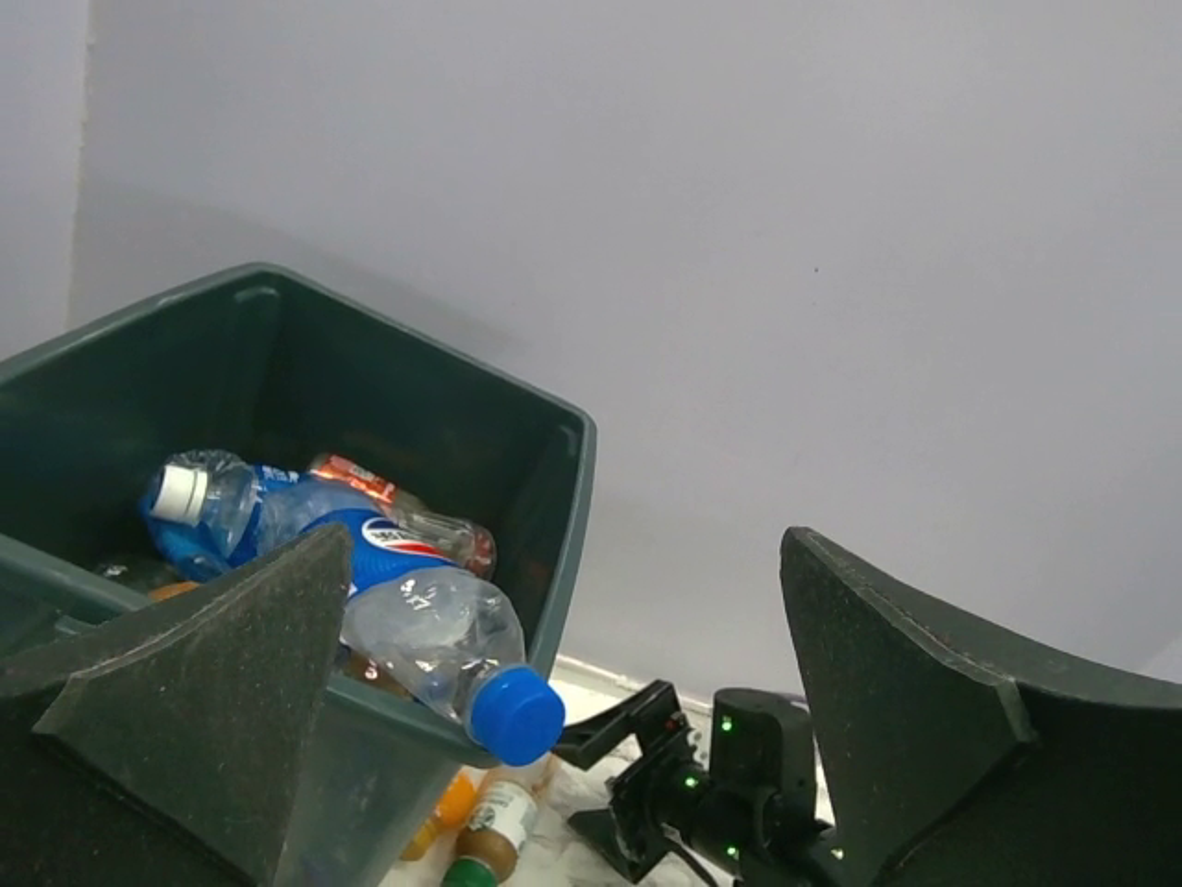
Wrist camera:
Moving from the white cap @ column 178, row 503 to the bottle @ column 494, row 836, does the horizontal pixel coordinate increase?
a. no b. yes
b
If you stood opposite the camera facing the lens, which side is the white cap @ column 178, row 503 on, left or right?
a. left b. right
b
